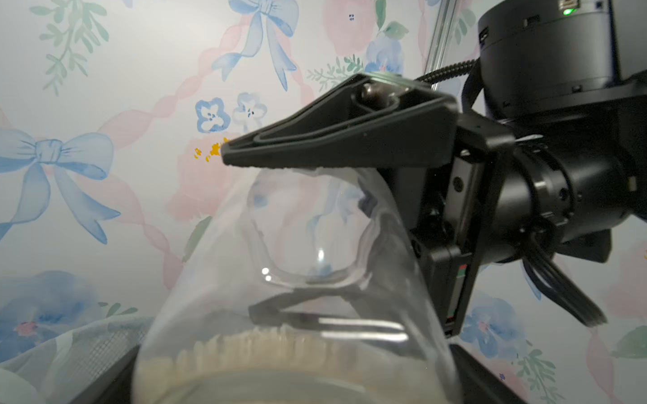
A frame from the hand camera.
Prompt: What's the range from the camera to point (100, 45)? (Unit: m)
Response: 0.368 metres.

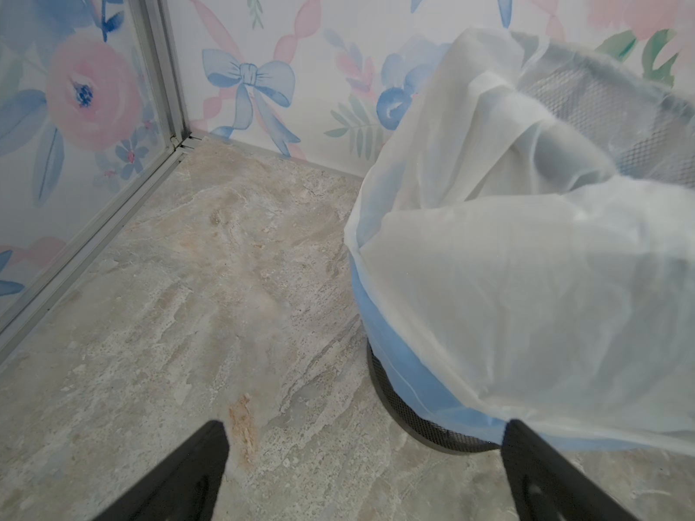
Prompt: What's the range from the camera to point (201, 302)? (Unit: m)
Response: 0.328 metres.

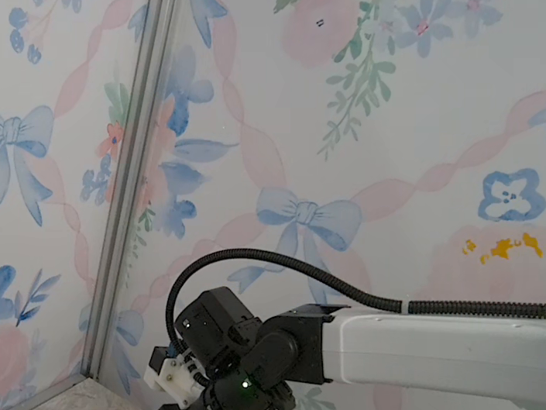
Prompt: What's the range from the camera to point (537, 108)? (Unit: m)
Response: 0.668 metres.

